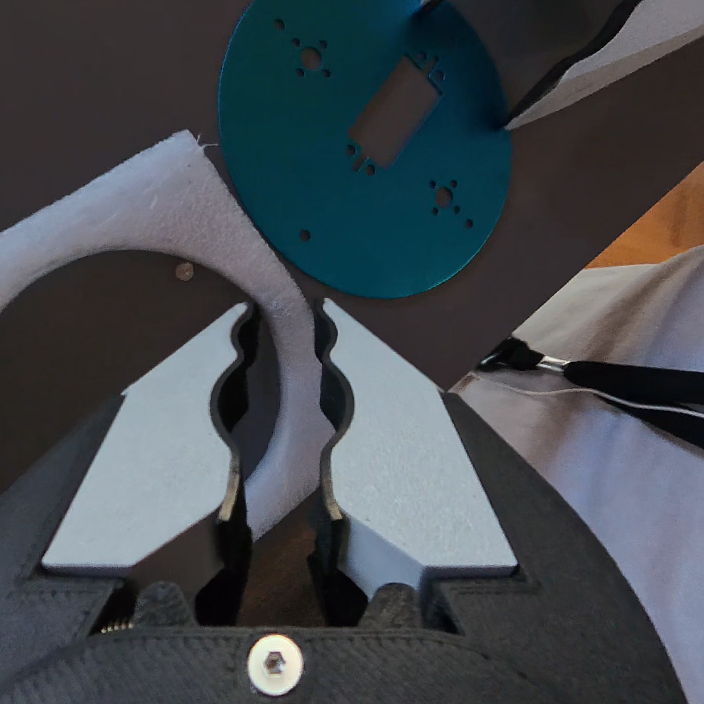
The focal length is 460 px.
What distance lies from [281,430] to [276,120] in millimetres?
105

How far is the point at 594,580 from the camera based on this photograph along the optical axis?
67mm

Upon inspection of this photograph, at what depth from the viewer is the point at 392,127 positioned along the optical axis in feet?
0.567

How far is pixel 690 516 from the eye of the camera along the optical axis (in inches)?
8.60

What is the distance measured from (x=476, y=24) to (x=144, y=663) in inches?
8.97

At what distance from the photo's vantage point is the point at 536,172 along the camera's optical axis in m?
0.207

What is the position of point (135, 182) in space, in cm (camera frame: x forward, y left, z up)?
(12.4, 6.3, 4.9)

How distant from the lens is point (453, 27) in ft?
0.599

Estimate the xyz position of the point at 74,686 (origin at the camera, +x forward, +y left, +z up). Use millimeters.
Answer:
(45, 30, -35)

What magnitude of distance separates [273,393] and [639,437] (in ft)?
0.624

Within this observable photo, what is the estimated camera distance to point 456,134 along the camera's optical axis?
0.186 m

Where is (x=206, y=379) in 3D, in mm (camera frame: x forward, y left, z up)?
(96, 32, -6)

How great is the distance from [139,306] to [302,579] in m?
0.112

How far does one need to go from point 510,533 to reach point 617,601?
1.4 cm

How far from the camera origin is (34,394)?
0.404ft

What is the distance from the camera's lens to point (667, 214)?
6.941 feet

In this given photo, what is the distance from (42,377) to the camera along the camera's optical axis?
0.124 m
